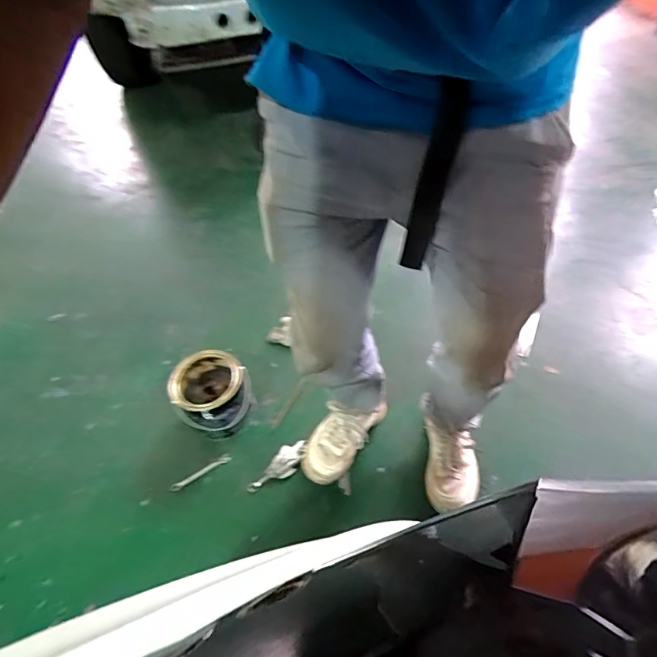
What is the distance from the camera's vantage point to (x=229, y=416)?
104.3 cm

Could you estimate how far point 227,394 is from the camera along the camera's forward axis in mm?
986

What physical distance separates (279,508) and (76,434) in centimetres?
55.0

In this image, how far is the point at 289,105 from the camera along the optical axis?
1.584ft

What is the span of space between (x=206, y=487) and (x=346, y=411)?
367 millimetres

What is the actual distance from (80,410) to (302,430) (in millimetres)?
579

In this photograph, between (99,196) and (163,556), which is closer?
(163,556)

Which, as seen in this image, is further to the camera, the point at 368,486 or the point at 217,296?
the point at 217,296

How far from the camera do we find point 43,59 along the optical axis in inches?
5.98

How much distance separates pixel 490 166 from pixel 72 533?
1.10 meters

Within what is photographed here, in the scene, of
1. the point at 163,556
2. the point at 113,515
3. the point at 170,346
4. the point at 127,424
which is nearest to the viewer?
the point at 163,556

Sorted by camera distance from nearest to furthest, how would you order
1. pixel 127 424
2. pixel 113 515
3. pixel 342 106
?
pixel 342 106 < pixel 113 515 < pixel 127 424

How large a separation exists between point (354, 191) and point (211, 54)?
4.675 ft

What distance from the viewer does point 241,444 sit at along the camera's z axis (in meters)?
1.08

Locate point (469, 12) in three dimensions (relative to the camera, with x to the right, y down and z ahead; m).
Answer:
(0.069, -0.155, 0.221)

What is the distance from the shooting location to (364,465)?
1.02 m

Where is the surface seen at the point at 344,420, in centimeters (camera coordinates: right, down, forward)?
(3.5, 20.1, 99.1)

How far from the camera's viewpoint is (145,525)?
96.8 centimetres

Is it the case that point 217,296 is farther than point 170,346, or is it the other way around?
point 217,296

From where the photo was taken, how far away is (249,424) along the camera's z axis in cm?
110.5

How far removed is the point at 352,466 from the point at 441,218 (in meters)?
0.66

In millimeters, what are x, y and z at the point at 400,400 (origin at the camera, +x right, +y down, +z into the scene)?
(176, 178, 1113)

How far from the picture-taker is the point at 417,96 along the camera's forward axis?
18.21 inches
